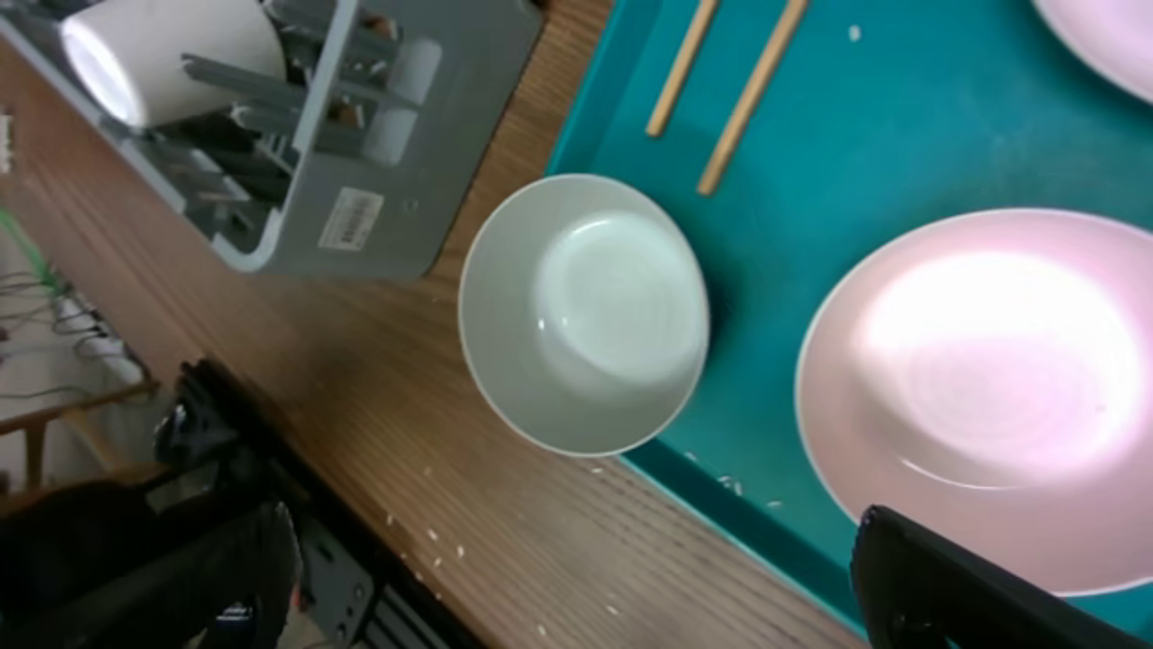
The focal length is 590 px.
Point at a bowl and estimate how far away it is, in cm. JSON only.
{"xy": [582, 285], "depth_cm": 29.3}
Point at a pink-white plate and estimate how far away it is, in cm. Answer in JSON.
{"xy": [975, 370], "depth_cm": 21.3}
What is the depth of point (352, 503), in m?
0.40
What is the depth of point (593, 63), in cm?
27.1
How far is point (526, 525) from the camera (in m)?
0.33
